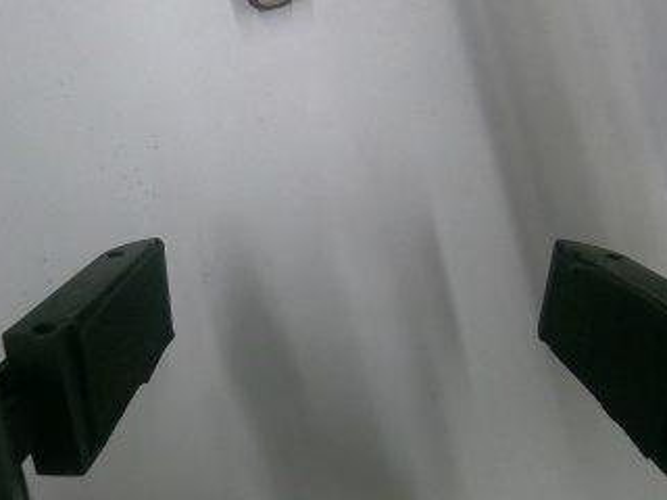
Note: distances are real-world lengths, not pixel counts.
What's the as-the-crow-flies distance from the spot at pixel (x=499, y=157) to the spot at pixel (x=84, y=305)? A rough figure will do.
Answer: 11 cm
How far from the spot at pixel (x=174, y=28) is the spot at pixel (x=63, y=221)? A rough figure will do.
Answer: 6 cm
Tell me how far into the scene the spot at pixel (x=84, y=305) sits, measured from the camera. A rough figure will do.
Answer: 7 cm
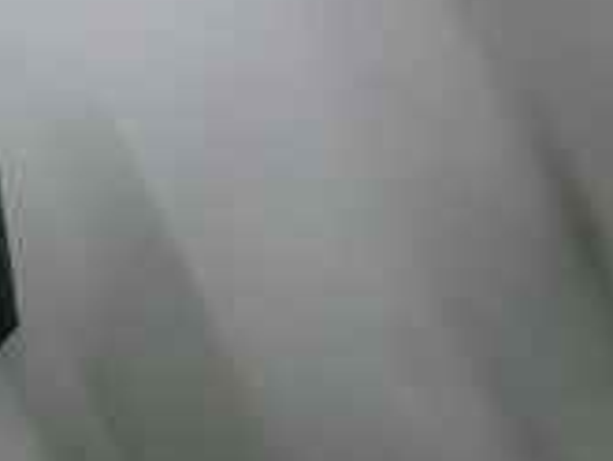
What's the as-the-crow-flies distance from the spot at pixel (x=265, y=228) to the spot at pixel (x=492, y=39)? A rough figure will do.
Answer: 4 cm
How far from the spot at pixel (x=495, y=381) is the spot at pixel (x=9, y=373)? A rough figure will do.
Answer: 7 cm
Tell me how far into the scene the spot at pixel (x=276, y=276) sits, measured from the camera. A rough figure will do.
Answer: 12 cm
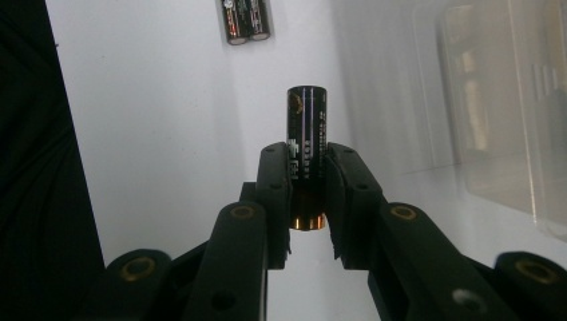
What's the as-the-crow-flies distance from the spot at pixel (x=292, y=141) to the spot at pixel (x=40, y=225)? A rough figure will do.
Answer: 30 cm
How far from the spot at pixel (x=62, y=194) is the spot at pixel (x=50, y=130)? A rough figure will do.
Answer: 7 cm
Tell me how far into the scene the spot at pixel (x=562, y=210) sits, measured from the camera. A rough figure will do.
Answer: 20 cm
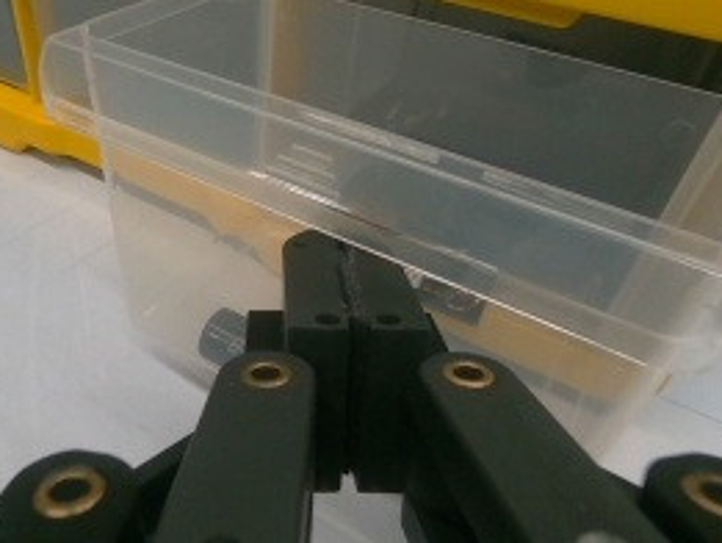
What's the as-the-crow-flies distance from the spot at pixel (x=45, y=450) to the spot at pixel (x=662, y=34)? A rough figure will do.
Answer: 19 cm
How far from the spot at pixel (x=200, y=497) is the spot at pixel (x=698, y=408)? A rough figure will do.
Answer: 19 cm
Tell me how far into the scene the spot at pixel (x=698, y=408) sits, measured from the camera. A rough figure will do.
Answer: 20 cm
